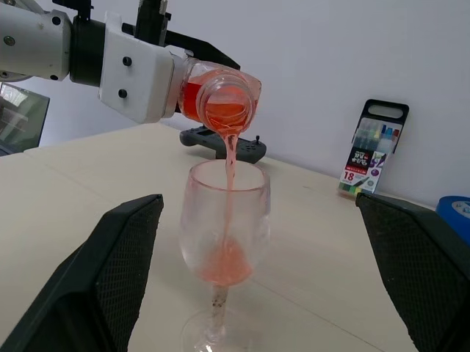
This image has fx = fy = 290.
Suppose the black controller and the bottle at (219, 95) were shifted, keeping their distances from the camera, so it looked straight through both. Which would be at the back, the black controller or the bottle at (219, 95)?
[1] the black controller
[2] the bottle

1

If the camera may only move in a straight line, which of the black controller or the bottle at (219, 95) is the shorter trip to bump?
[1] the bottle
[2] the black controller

1

